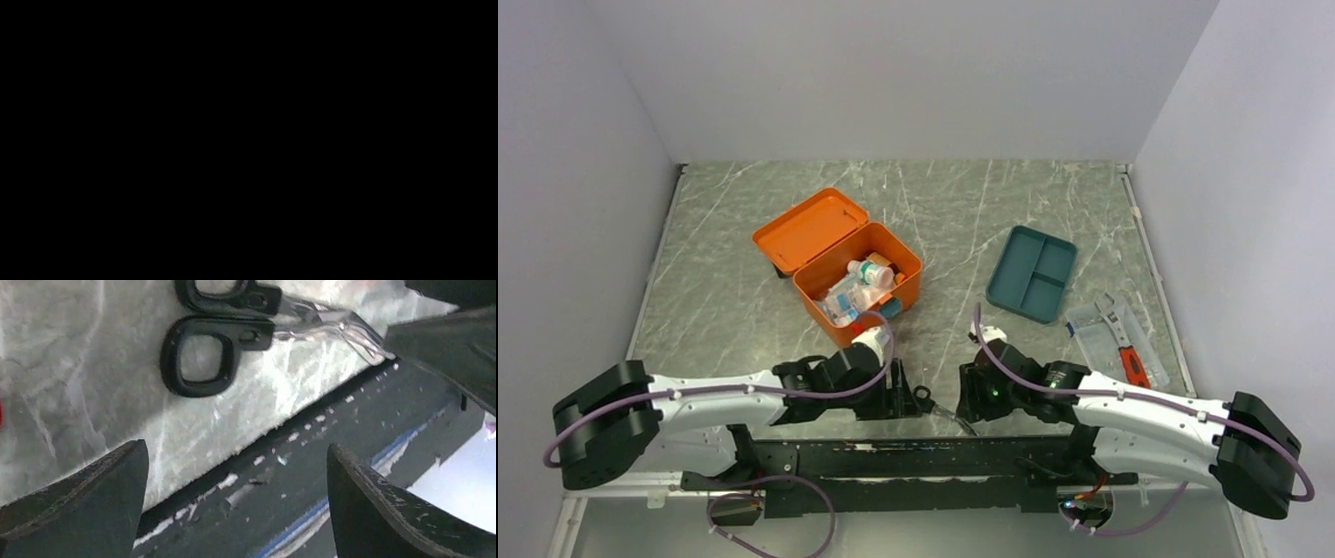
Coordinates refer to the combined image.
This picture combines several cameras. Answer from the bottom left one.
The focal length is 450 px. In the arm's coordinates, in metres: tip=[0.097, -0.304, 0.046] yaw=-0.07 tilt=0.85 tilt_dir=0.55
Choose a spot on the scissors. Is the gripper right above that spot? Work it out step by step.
Scissors: pixel (230, 319)
Spot straight below the gripper: (177, 416)
Offset right in the picture ≈ 0.022 m
Offset up in the picture ≈ 0.036 m
Picture right, in the arm's axes = (cos(yaw), sin(yaw)) = (cos(-0.07), sin(-0.07)) = (0.998, -0.070)
Picture up, in the arm's axes = (-sin(yaw), cos(yaw)) = (0.070, 0.998)
Move = offset right * picture right + offset up * picture up = 0.022 * (0.998, -0.070) + 0.036 * (0.070, 0.998) = (0.024, 0.034) m
New position = tip + move = (0.097, -0.304) + (0.024, 0.034) = (0.121, -0.270) m
Length of the move = sqrt(0.024^2 + 0.034^2) = 0.042 m
Lined up (within 0.02 m)? 0.042 >= 0.02, so no
